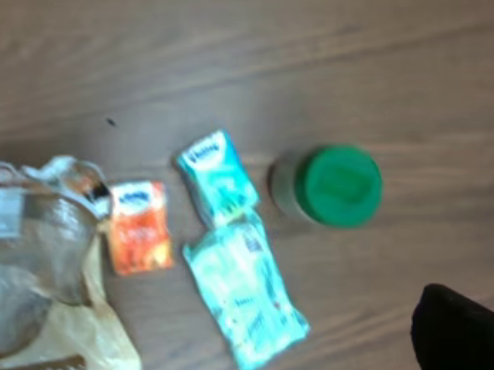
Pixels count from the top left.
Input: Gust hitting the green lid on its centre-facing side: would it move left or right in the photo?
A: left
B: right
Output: B: right
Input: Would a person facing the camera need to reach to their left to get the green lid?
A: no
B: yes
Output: B: yes
